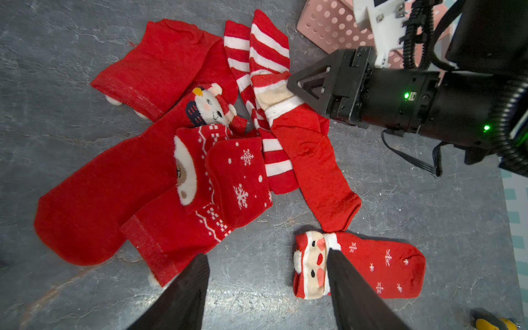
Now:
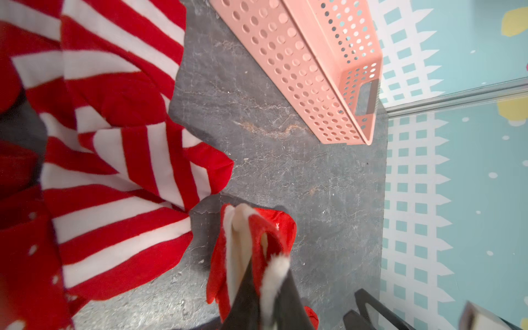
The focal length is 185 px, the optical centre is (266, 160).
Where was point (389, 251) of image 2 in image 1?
[523, 226]
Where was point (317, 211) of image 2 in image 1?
[405, 166]
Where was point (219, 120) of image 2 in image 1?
hidden
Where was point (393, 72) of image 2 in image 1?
hidden
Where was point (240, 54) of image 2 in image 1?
[319, 55]
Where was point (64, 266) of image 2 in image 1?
[265, 164]
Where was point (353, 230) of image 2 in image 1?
[455, 191]
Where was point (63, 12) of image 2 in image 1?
[250, 56]
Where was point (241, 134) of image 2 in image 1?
hidden
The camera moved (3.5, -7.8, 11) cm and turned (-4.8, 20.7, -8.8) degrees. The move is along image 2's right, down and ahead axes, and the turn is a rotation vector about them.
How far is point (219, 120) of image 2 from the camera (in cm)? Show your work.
Same point in image 1: hidden, so can't triangulate
Depth by eye ~ 20.7 cm
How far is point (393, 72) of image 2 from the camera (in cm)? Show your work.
Same point in image 1: hidden, so can't triangulate
Depth by eye ~ 57.7 cm
